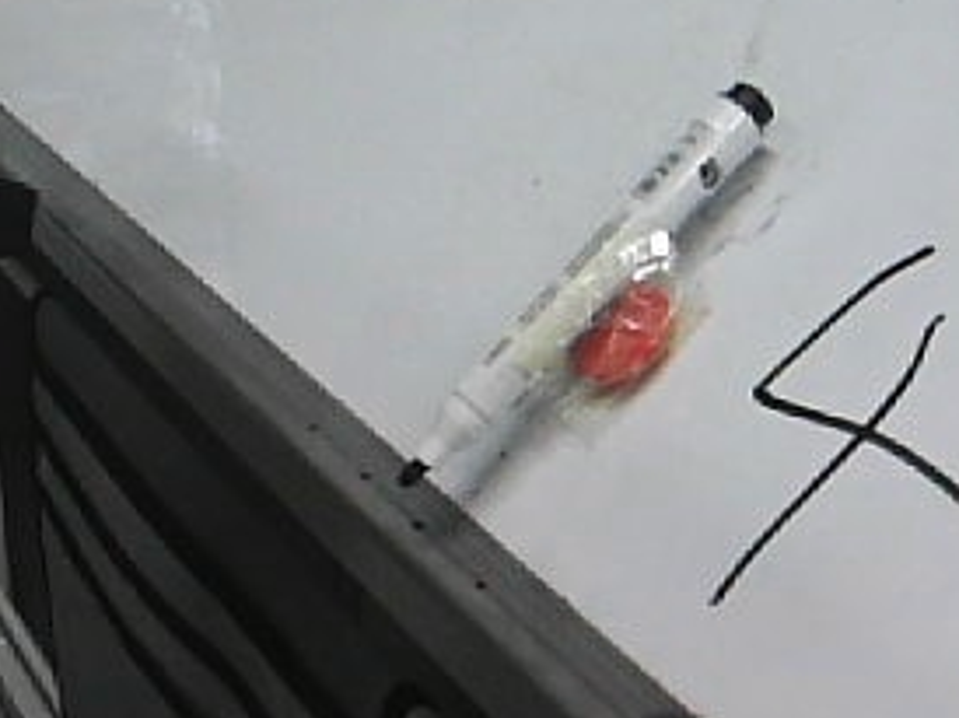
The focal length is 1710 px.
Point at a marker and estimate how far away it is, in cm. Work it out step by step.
Position in the image: (516, 373)
Opposite edges: (433, 469), (762, 96)
Size in the image = sqrt((762 - 433)^2 + (469 - 96)^2) = 497 px
Physical size ≈ 12.4 cm
Distance = focal length * physical size / size in the image = 1710 * 12.4 / 497 = 42.7 cm
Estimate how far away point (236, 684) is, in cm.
66.6
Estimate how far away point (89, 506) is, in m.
0.795
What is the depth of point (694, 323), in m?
0.419
